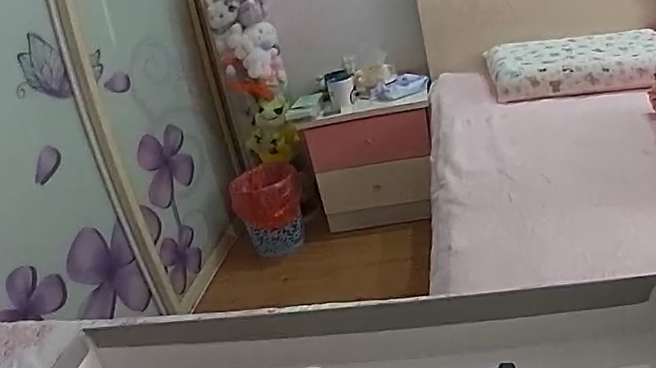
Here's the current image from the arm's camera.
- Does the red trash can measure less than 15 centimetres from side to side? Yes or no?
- no
